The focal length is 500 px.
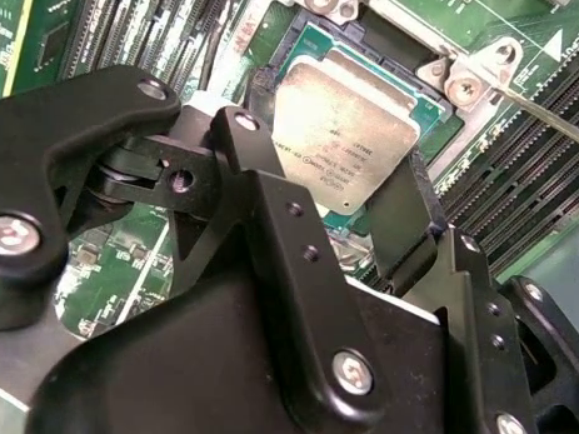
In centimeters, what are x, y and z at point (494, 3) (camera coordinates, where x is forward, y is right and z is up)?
(12.6, 5.3, 5.5)

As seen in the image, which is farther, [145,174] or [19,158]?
[145,174]

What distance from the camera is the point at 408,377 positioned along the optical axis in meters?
0.080

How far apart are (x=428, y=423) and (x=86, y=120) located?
0.251 ft

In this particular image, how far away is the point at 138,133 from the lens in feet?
0.333

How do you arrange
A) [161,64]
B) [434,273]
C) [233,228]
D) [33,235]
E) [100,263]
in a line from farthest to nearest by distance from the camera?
[100,263] > [161,64] > [434,273] > [233,228] > [33,235]

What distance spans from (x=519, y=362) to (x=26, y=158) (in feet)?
0.295

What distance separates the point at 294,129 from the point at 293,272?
3.10 inches

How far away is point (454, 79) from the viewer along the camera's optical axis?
133 mm

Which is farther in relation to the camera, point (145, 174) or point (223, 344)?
point (145, 174)

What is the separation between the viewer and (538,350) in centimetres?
11.1

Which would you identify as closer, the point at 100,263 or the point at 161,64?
the point at 161,64

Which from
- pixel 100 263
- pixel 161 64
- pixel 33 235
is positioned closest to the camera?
pixel 33 235

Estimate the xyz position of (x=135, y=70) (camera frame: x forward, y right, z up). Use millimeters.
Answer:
(111, -34, 33)

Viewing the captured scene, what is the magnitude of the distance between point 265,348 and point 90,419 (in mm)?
26

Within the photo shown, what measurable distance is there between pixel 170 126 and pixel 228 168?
18mm

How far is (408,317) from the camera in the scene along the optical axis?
0.308 feet

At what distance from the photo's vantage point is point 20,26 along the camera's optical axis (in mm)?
108

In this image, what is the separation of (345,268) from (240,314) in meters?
0.110

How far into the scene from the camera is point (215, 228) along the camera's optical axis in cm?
10.1

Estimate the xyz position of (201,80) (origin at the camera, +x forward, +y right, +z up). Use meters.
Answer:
(0.144, -0.025, 0.039)

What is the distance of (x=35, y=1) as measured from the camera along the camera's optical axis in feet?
0.349

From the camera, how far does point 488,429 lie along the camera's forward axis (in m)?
0.070
